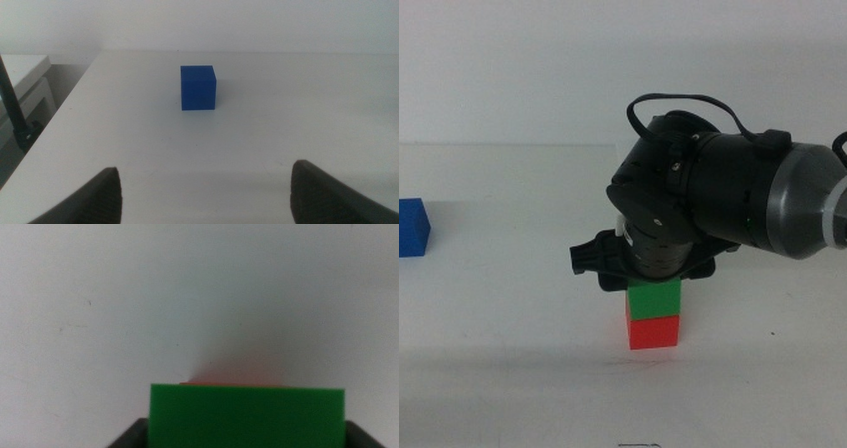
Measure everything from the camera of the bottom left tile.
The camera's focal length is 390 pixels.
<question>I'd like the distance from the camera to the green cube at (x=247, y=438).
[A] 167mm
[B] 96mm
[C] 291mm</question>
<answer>[B] 96mm</answer>
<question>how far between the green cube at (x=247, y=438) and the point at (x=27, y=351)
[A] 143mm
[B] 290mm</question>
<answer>[A] 143mm</answer>
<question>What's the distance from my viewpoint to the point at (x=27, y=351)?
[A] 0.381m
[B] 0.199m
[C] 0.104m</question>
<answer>[B] 0.199m</answer>
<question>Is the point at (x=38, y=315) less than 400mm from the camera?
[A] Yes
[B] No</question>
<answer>[A] Yes</answer>
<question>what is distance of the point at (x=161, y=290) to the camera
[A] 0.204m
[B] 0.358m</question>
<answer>[A] 0.204m</answer>
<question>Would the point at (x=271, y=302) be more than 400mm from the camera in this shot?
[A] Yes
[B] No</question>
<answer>[B] No</answer>
